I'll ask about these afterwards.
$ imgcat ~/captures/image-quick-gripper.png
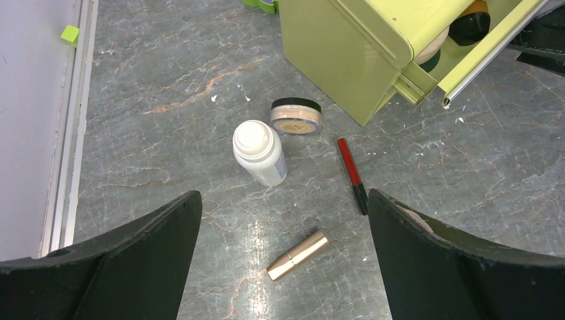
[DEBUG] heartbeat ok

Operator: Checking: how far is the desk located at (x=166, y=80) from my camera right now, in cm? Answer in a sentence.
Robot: The desk located at (x=166, y=80) sits about 40.9 centimetres away.
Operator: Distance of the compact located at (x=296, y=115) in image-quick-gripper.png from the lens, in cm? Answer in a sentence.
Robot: It's 32.6 centimetres away.
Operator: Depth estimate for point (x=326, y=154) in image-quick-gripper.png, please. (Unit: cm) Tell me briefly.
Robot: About 37.6 centimetres.
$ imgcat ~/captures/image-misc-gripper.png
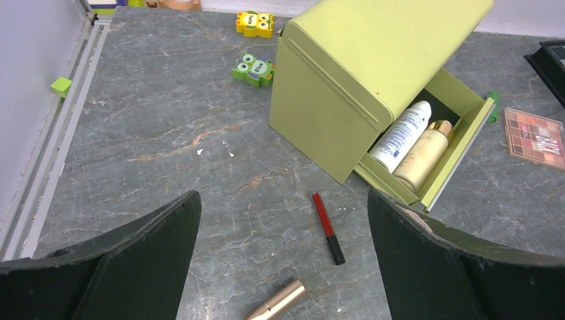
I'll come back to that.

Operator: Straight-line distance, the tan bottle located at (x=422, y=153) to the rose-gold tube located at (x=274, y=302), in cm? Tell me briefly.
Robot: Roughly 28.4 centimetres.
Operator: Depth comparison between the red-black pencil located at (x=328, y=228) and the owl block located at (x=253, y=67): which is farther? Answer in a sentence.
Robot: My answer is the owl block.
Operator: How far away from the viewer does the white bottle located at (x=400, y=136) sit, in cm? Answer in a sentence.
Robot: Its depth is about 41.1 centimetres.
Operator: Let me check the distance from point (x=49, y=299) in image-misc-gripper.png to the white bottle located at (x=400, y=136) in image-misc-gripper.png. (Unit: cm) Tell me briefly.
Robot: approx 41.7 centimetres
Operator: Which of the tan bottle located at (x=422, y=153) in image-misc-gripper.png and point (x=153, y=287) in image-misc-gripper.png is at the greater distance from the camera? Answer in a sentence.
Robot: The tan bottle located at (x=422, y=153) in image-misc-gripper.png is more distant.
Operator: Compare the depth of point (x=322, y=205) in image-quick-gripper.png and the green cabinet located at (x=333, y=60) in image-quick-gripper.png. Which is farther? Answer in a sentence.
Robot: My answer is point (x=322, y=205) in image-quick-gripper.png.
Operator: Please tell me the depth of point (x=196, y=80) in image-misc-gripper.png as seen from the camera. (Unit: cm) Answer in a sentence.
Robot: That's 49.0 centimetres.
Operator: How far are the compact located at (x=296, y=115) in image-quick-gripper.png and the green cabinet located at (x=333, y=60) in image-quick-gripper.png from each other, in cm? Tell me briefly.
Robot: 7.1 centimetres
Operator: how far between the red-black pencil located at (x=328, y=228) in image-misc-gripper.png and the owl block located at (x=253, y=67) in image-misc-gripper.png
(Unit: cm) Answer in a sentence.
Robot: I get 29.4 centimetres.
